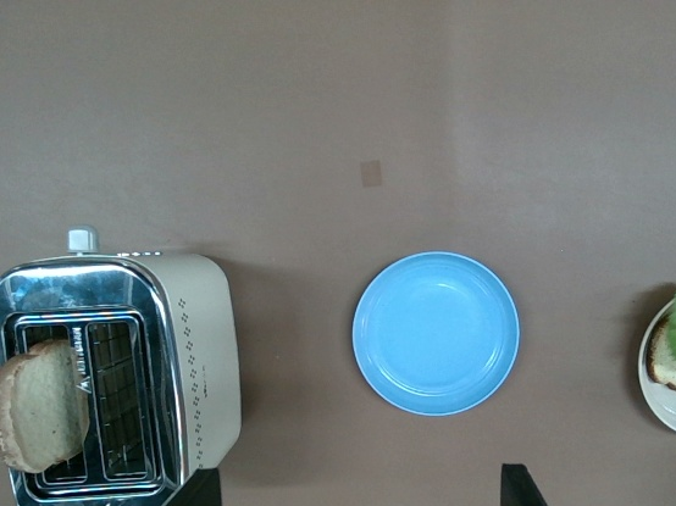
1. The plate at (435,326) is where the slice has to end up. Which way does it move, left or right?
right
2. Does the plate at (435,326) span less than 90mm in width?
no
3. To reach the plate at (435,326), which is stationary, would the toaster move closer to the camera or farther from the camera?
farther
